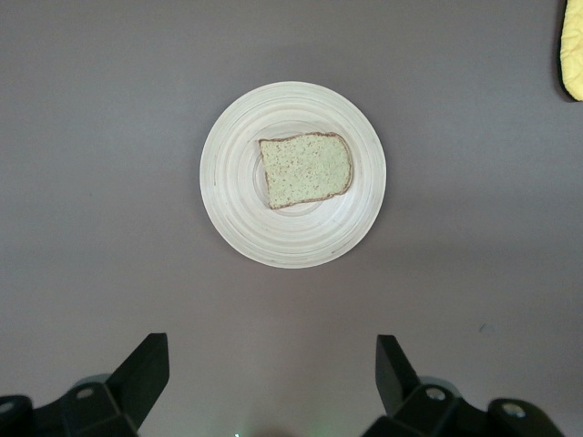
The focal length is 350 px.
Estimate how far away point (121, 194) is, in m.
0.625
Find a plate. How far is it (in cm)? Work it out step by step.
Pixel: (301, 236)
Edges: (199, 175), (385, 175)
Size in the image = 385 - 199 = 186 px
Real size ~ 30.1 cm
Distance from the camera = focal length * real size / size in the image = 350 * 30.1 / 186 = 56.6 cm
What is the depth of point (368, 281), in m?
0.642
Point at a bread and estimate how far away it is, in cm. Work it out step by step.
Pixel: (308, 166)
Edges: (266, 174), (352, 160)
Size in the image = sqrt((352 - 266)**2 + (174 - 160)**2) = 87 px
Real size ~ 14.0 cm
Distance from the camera = focal length * real size / size in the image = 350 * 14.0 / 87 = 56.3 cm
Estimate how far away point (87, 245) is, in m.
0.643
